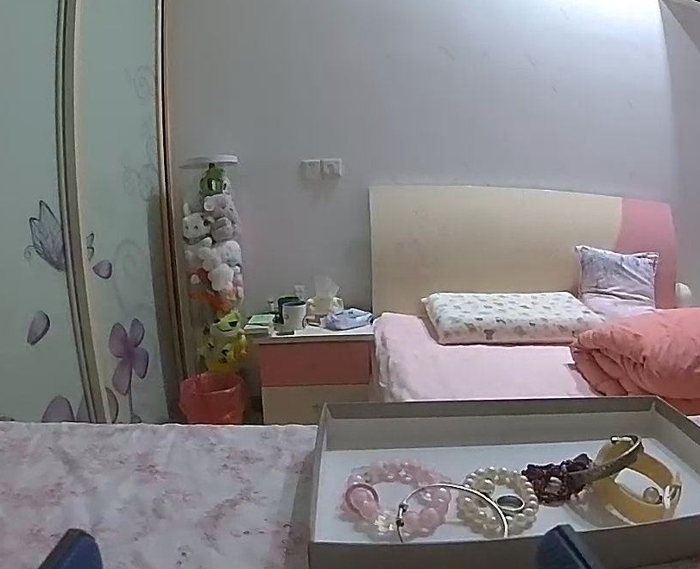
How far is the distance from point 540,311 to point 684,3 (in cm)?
203.4

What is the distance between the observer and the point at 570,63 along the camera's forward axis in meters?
2.24

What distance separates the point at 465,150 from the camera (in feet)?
7.52

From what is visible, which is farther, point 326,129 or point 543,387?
point 326,129

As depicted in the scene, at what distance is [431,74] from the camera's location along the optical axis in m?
2.25

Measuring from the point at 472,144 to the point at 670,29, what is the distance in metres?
1.39

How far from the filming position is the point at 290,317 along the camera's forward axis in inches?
84.29

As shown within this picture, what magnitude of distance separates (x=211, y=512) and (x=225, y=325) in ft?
6.08

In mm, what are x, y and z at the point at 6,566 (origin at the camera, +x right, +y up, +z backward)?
(-222, -170, -251)

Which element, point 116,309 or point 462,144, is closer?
point 116,309

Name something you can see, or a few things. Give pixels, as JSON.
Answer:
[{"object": "single grey tray", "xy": [539, 562]}]

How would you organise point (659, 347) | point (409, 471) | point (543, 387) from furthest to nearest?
point (543, 387), point (659, 347), point (409, 471)

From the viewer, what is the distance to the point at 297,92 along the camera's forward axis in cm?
225.8

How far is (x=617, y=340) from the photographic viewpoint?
132.7cm

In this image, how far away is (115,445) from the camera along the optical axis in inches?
17.43

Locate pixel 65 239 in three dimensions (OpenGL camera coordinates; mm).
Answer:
(-840, 166, -1426)

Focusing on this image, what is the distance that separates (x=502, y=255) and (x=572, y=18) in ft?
4.20

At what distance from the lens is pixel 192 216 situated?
2.11 metres
